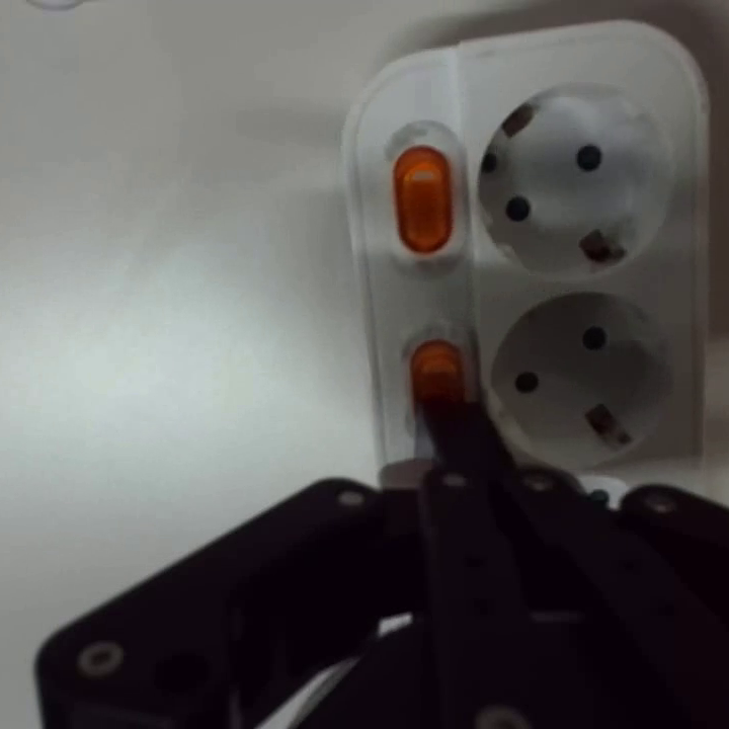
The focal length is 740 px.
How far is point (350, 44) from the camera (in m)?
0.187
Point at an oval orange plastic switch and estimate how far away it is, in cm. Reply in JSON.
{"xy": [423, 180], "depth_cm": 15.5}
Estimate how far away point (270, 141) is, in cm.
19.5
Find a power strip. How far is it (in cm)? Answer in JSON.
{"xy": [527, 138], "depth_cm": 16.5}
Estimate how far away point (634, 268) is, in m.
0.161
